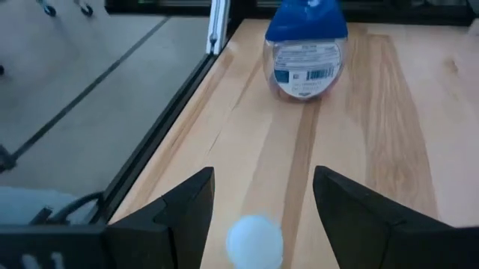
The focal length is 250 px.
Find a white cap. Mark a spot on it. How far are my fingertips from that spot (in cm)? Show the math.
Where the fingertips would meet: at (266, 177), depth: about 10.9 cm
White cap: at (254, 239), depth: about 11.0 cm
Forward = object depth - fingertip depth = 11.0 - 10.9 = 0.1 cm
Right of the fingertips: about -0.5 cm
Down from the fingertips: about 2.8 cm
Straight-line distance = sqrt(forward^2 + right^2 + down^2) = sqrt(0.1^2 + (-0.5)^2 + 2.8^2) = 2.8 cm
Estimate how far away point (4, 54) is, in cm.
224.4
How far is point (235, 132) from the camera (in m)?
0.24
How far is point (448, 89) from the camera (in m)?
0.24
